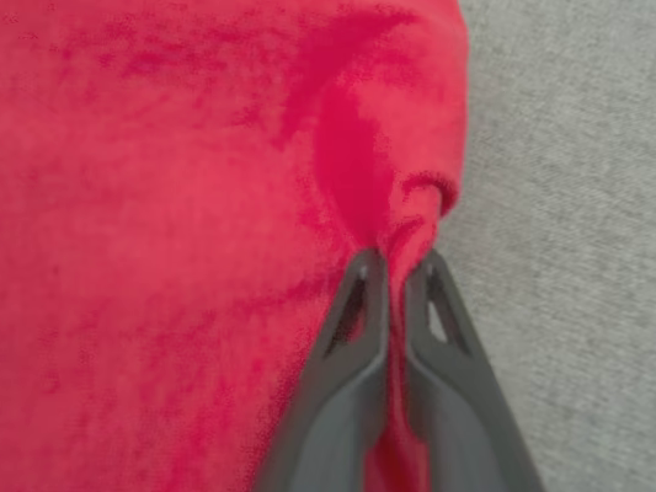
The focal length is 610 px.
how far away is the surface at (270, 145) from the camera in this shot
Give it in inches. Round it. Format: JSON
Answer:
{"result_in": 5}
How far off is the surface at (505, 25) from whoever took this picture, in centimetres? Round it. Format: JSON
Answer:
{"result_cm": 16}
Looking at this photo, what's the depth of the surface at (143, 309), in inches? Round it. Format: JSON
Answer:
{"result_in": 5}
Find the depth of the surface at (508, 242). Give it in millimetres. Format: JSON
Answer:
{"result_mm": 132}
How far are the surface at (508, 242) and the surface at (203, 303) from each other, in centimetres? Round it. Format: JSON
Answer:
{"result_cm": 7}
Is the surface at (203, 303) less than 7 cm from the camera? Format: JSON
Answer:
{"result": false}
